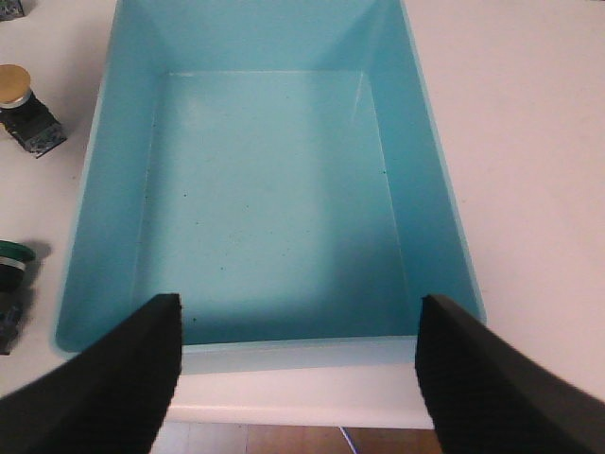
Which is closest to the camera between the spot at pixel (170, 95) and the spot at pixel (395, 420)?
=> spot at pixel (395, 420)
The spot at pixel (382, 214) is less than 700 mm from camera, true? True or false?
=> true
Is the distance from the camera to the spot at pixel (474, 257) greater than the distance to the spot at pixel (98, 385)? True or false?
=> true
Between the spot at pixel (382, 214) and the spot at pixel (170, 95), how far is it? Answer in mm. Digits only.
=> 237
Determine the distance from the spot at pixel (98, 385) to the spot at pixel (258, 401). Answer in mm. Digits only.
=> 282
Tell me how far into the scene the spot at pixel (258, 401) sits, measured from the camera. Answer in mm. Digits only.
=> 334
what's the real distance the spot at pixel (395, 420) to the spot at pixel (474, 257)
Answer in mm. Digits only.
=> 151
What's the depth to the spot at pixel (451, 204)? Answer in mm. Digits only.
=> 297
